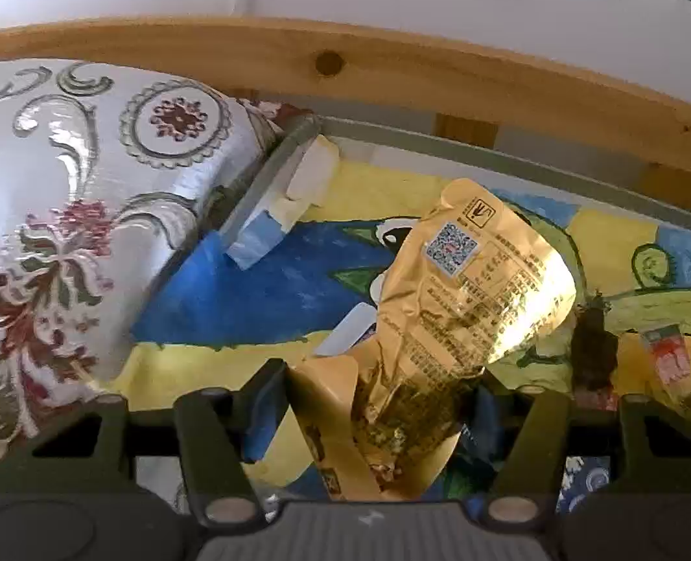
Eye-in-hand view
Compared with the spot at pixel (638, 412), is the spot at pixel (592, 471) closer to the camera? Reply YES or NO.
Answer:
NO
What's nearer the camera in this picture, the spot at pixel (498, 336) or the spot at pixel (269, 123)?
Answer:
The spot at pixel (498, 336)
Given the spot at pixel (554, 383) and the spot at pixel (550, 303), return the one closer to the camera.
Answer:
The spot at pixel (550, 303)
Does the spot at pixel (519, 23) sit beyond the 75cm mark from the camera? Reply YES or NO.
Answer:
NO
